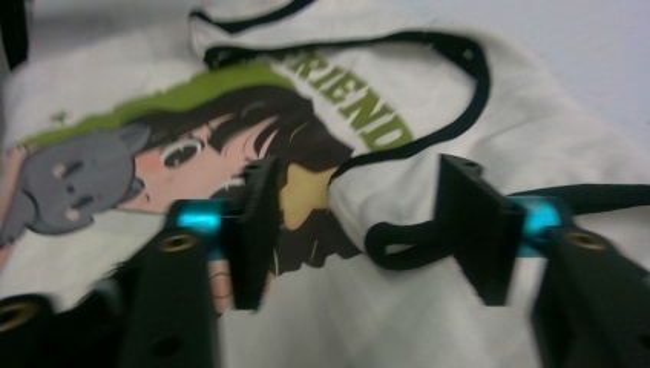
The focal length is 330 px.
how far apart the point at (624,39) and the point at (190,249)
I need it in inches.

Around 12.1 inches.

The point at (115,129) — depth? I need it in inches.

Around 7.5 inches.

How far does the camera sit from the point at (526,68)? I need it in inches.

Around 7.9 inches.

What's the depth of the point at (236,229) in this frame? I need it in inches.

Around 2.8 inches.

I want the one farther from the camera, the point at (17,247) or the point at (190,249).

The point at (17,247).

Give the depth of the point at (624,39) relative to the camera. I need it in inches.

Around 9.0 inches.

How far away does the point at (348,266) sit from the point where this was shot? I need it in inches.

Around 5.0 inches.

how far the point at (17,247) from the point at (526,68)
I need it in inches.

Around 11.0 inches.

